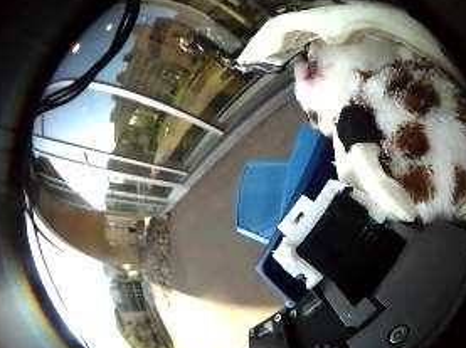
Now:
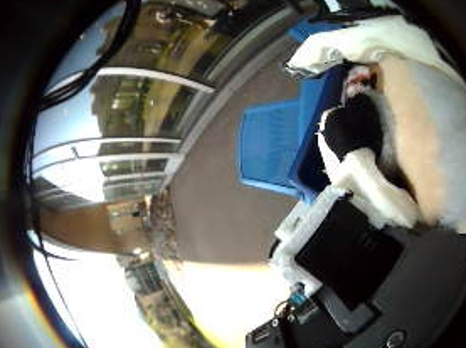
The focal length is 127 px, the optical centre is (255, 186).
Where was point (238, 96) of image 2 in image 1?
[244, 141]
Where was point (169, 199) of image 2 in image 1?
[167, 225]
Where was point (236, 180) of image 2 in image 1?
[232, 224]
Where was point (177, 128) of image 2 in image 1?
[186, 162]
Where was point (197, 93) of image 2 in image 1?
[208, 133]
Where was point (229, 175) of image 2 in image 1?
[228, 215]
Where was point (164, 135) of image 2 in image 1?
[172, 165]
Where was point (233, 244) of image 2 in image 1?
[224, 283]
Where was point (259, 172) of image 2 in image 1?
[253, 223]
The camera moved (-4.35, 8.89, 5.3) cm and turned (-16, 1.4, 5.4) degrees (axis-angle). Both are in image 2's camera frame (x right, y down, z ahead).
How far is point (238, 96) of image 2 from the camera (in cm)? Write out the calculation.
Same point in image 1: (244, 141)
Lens distortion: too large to triangulate
Estimated depth ≈ 129.3 cm
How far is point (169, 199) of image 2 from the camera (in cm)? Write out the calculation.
Same point in image 1: (167, 225)
Lens distortion: too large to triangulate
Estimated depth ≈ 335.7 cm
